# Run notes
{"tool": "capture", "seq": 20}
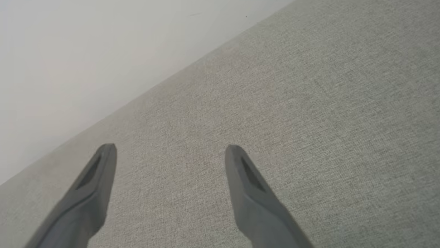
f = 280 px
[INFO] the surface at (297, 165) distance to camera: 0.210 m
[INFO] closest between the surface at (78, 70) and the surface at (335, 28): The surface at (335, 28)
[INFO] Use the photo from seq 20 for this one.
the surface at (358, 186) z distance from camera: 0.184 m
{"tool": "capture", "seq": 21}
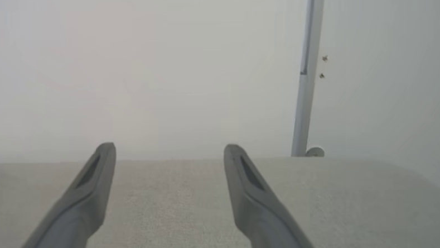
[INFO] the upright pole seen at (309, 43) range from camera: 0.590 m
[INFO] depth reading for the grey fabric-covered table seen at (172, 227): 0.321 m
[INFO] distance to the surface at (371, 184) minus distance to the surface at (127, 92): -0.135 m
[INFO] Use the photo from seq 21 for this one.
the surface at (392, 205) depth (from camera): 0.386 m
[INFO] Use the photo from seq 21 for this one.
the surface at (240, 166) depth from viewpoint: 0.098 m
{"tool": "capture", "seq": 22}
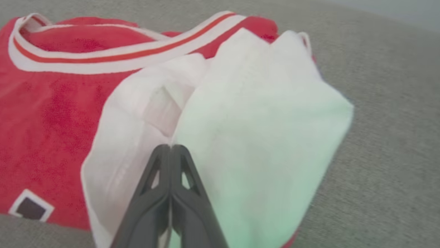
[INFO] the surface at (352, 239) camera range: 0.156 m
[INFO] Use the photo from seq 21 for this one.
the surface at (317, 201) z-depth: 0.383 m
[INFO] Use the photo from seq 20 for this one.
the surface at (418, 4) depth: 0.259 m
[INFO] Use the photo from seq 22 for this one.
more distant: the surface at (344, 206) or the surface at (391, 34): The surface at (391, 34)
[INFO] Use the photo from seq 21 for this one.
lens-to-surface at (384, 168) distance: 0.478 m
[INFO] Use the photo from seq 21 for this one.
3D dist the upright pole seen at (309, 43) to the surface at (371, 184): 0.294 m
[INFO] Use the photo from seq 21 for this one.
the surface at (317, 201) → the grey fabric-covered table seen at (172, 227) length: 0.185 m
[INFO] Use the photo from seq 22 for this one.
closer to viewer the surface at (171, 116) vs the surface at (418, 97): The surface at (171, 116)
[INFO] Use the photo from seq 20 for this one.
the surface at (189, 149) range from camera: 0.273 m
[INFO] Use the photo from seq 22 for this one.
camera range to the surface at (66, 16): 0.249 m
